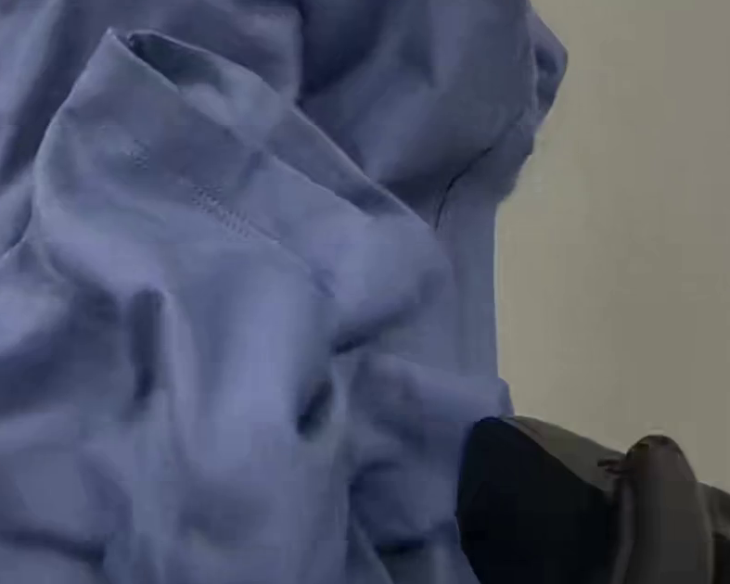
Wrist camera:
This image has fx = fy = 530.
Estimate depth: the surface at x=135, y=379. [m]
I'd say 0.114 m.
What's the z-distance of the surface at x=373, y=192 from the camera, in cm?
The camera is 12.6 cm from the surface at x=373, y=192.
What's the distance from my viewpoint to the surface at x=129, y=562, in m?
0.104 m or so.
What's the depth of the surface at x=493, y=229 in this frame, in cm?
Estimated at 15.0 cm.
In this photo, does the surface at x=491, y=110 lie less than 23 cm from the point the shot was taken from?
Yep.
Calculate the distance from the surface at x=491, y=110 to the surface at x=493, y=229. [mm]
Looks like 33 mm.
